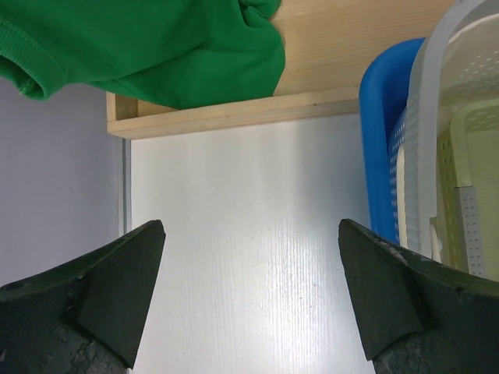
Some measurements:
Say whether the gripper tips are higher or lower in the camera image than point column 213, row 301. higher
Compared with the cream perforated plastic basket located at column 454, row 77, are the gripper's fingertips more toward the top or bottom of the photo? bottom
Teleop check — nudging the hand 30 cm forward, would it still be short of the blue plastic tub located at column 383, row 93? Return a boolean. false
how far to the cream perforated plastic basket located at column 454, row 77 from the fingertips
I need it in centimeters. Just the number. 19.9
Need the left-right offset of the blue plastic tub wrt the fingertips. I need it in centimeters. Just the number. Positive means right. 11.1
